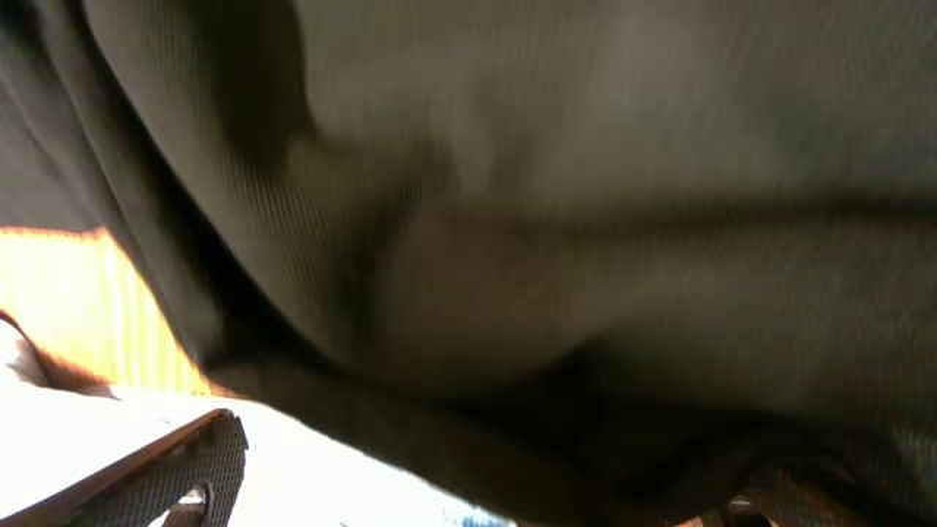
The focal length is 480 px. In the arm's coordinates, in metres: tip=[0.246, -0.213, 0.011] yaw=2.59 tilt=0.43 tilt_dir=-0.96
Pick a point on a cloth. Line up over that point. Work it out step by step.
Cloth: at (524, 232)
Spot straight below the gripper: (489, 398)
Gap right in the picture ~ 0.006 m
Gap up in the picture ~ 0.039 m
Picture right, in the arm's axes = (cos(yaw), sin(yaw)) = (cos(2.59), sin(2.59)) = (-0.852, 0.524)
Picture up, in the arm's axes = (-sin(yaw), cos(yaw)) = (-0.524, -0.852)
Move = gap right * picture right + gap up * picture up = 0.006 * (-0.852, 0.524) + 0.039 * (-0.524, -0.852) = (-0.026, -0.030) m
New position = tip + move = (0.246, -0.213) + (-0.026, -0.030) = (0.220, -0.243) m
Length of the move = sqrt((-0.026)**2 + (-0.030)**2) = 0.040 m
Lined up before the move (within 0.02 m)? 0.040 >= 0.02, so no
